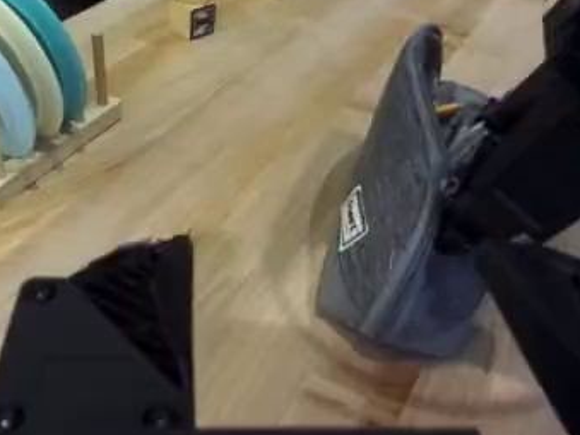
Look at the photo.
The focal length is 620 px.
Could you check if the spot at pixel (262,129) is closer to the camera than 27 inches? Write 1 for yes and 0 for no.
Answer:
1
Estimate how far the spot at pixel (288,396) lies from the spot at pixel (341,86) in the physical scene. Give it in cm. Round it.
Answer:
Best guess: 30 centimetres.
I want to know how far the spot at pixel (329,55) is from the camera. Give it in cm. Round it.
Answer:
The camera is 57 centimetres from the spot at pixel (329,55).
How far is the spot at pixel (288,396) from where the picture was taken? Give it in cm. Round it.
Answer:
It's about 31 centimetres away.
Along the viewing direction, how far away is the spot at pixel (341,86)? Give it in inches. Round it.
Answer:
I'd estimate 21 inches.
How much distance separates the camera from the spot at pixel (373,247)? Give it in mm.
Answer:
Approximately 323 millimetres.
